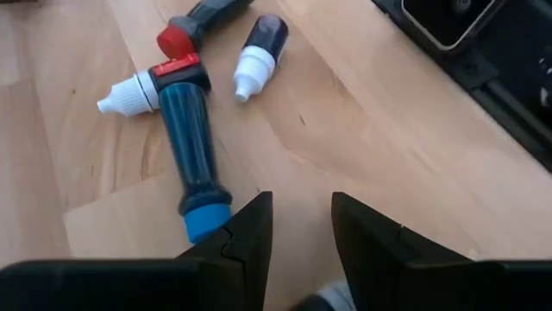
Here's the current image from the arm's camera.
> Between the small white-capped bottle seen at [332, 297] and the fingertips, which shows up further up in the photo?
the fingertips
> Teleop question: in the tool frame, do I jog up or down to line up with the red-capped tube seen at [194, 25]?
up
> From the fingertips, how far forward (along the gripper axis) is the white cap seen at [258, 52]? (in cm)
3.6 centimetres
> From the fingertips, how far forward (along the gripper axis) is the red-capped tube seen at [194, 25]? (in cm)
4.8 centimetres
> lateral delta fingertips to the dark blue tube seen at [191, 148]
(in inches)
left by 1.6 inches
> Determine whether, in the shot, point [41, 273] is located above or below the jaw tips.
below
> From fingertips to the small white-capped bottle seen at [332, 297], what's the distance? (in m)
0.033 metres
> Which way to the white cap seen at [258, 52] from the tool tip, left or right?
left
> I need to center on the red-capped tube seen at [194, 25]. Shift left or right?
left
